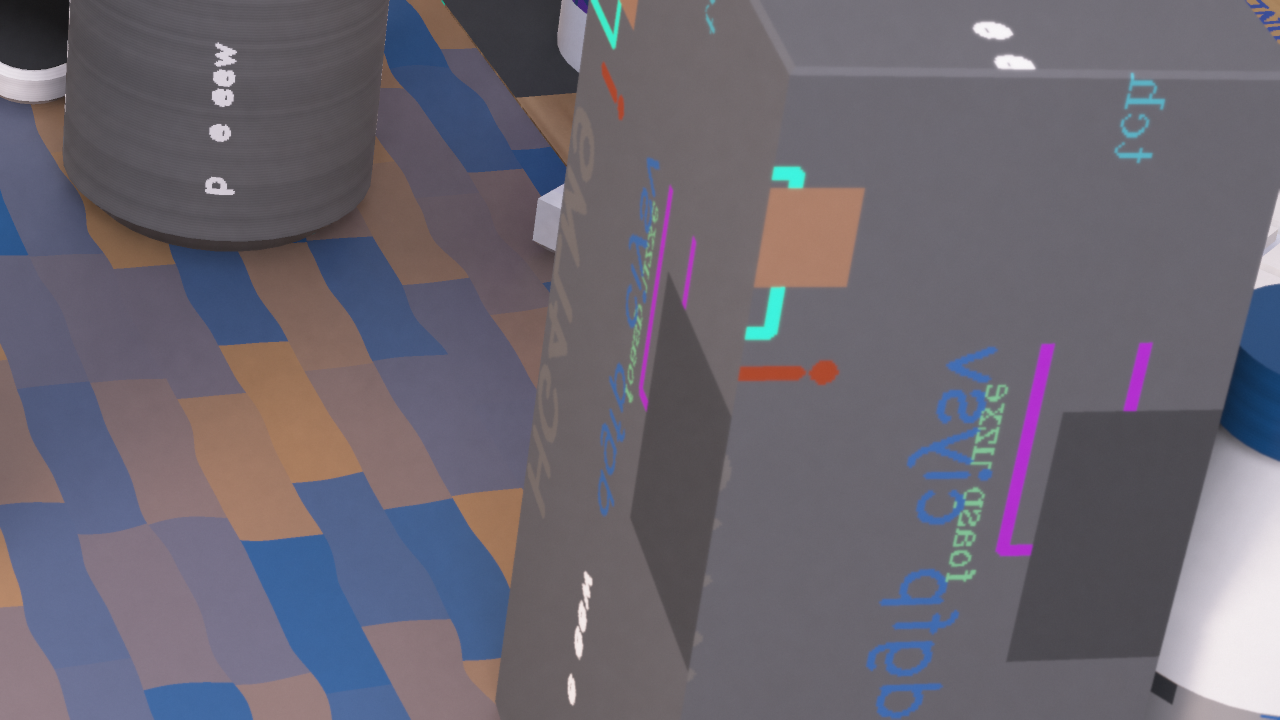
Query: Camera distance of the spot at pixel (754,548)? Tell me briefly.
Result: Maybe 46.6 centimetres.
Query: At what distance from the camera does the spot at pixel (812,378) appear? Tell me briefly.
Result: The spot at pixel (812,378) sits about 45.3 centimetres away.
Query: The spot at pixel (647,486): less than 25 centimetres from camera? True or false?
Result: false
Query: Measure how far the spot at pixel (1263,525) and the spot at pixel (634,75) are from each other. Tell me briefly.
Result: 10.9 centimetres
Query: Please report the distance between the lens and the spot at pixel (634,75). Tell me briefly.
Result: That's 50.0 centimetres.
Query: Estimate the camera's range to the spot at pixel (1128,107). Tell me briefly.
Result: Close to 44.1 centimetres.
